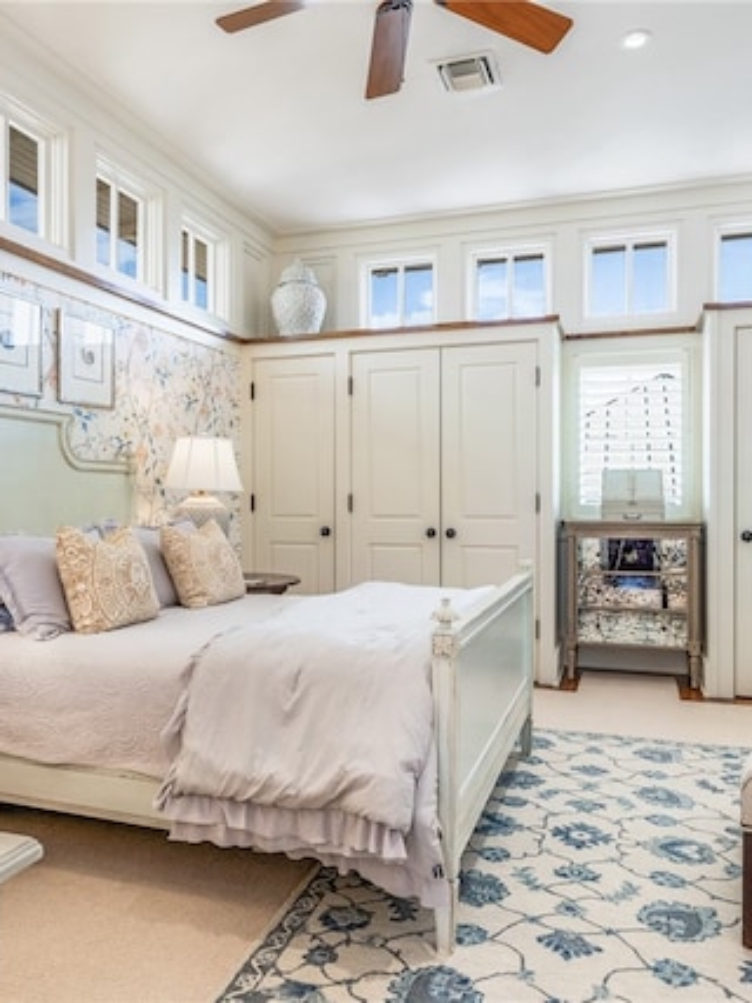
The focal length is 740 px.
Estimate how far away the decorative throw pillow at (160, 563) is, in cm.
308.8
